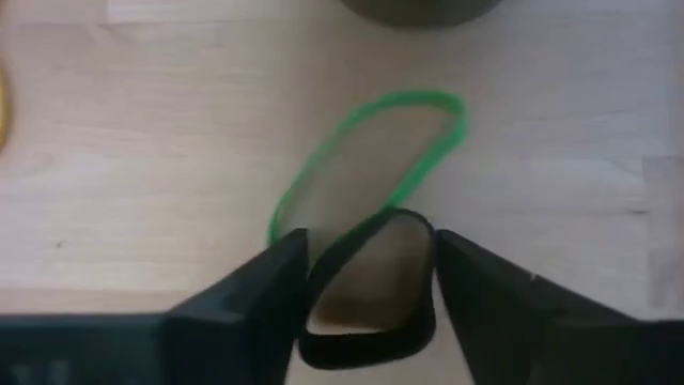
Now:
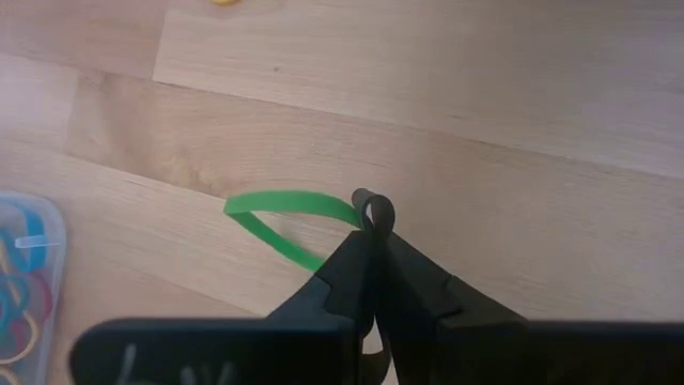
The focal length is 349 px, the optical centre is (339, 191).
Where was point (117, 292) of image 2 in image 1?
out of view
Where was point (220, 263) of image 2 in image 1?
out of view
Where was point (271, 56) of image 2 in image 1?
[51, 228]
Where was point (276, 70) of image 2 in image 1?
[60, 245]
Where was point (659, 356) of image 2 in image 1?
on the gripper
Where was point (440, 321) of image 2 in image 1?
on the gripper
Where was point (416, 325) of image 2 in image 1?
on the gripper
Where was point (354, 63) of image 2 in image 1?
[156, 226]
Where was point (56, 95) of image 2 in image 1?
out of view
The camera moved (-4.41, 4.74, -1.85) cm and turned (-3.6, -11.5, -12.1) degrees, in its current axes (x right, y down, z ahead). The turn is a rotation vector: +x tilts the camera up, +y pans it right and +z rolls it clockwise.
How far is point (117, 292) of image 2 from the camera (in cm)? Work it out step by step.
Match in image 1: out of view, so can't triangulate
Estimated depth ≈ 17.6 cm
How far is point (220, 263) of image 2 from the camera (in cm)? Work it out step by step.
Match in image 1: out of view, so can't triangulate
Estimated depth ≈ 16.1 cm
